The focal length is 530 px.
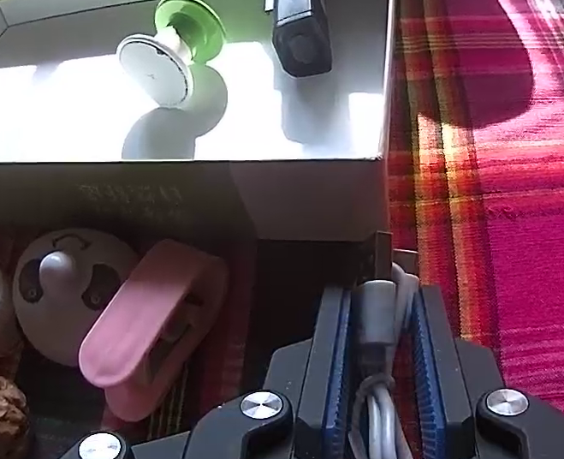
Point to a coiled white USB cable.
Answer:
(379, 366)

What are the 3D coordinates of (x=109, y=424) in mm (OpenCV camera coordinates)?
(-50, 55, 136)

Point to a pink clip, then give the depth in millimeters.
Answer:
[147,330], 124 millimeters

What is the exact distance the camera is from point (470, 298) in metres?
0.135

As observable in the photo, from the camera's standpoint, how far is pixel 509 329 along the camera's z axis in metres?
0.127

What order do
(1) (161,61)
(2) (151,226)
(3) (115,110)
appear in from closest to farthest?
(2) (151,226) → (1) (161,61) → (3) (115,110)

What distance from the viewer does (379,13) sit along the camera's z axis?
0.689 feet

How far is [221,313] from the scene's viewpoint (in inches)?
5.86

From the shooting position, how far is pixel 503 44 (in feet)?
0.618

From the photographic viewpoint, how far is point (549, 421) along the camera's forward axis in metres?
0.072

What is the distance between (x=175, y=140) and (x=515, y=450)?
0.154 m

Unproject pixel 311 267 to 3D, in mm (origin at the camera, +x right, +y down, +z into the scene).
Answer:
(8, 11, 151)

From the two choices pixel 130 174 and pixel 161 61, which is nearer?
pixel 130 174

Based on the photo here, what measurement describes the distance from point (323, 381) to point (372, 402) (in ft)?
0.063

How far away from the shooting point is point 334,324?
10.7 centimetres

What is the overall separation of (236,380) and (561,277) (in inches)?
3.66

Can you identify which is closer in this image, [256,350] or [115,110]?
[256,350]

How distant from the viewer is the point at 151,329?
0.408 feet

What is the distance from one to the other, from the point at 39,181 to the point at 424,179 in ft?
0.393
